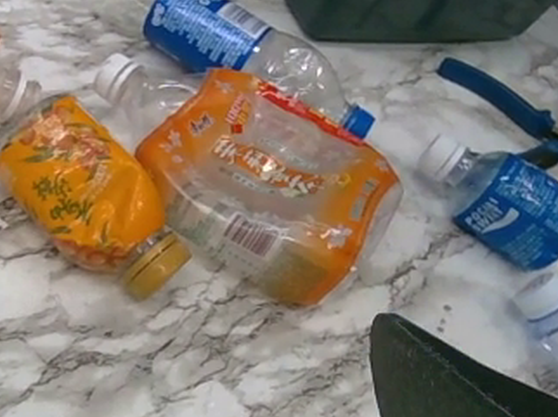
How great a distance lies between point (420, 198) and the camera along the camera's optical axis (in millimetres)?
526

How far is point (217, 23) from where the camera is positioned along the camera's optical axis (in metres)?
0.463

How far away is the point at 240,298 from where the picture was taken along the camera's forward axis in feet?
1.349

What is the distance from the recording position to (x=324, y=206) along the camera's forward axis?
39.1 cm

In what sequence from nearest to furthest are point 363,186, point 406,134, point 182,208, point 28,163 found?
point 28,163 → point 182,208 → point 363,186 → point 406,134

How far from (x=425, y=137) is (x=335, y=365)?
234 mm

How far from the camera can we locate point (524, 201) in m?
0.481

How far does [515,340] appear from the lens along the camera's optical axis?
0.484 metres

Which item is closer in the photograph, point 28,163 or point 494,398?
point 494,398

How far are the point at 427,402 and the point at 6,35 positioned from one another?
426mm

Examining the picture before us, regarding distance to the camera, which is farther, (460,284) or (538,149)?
(538,149)

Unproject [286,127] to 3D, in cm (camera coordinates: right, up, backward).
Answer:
(0.4, 5.1, -43.9)

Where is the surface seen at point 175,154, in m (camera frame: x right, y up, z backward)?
(-0.060, 0.031, -0.390)

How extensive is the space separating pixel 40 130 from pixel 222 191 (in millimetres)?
108

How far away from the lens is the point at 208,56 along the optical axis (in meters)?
0.466

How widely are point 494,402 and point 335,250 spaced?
0.924 ft

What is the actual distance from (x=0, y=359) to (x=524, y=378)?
1.104 ft

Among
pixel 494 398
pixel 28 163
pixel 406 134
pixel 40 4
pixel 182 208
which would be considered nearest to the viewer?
pixel 494 398

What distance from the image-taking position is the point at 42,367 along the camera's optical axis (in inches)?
13.28

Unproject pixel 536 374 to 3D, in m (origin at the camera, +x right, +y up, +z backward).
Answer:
(0.172, -0.113, -0.474)

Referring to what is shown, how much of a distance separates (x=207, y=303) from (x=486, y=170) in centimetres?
22.6

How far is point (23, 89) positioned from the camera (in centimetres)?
39.8
